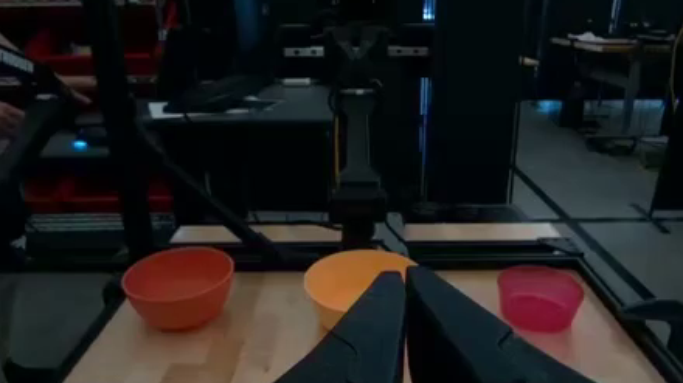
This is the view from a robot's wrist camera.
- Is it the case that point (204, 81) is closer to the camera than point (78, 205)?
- yes
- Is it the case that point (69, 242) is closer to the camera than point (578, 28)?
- yes
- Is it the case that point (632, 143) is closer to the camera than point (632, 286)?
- no
